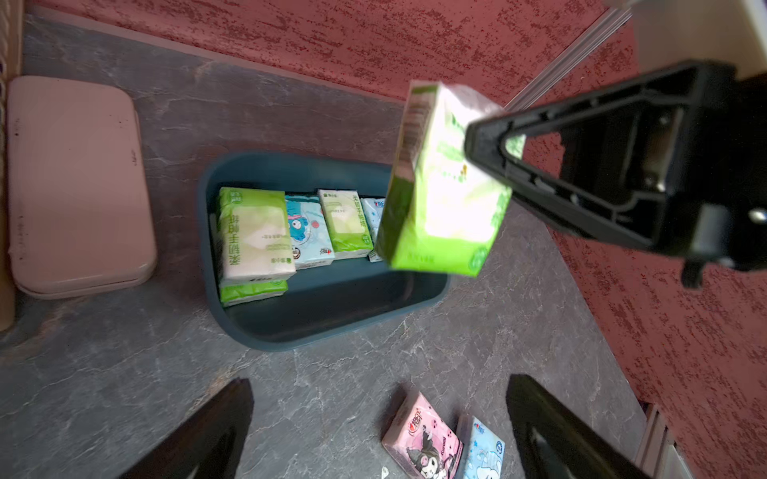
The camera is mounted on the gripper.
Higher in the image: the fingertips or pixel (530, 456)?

the fingertips

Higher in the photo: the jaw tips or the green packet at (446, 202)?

the green packet at (446, 202)

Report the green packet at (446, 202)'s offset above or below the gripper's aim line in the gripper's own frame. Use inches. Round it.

2 up

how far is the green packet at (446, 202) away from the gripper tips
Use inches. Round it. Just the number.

3

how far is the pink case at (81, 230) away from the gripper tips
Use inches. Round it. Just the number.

9

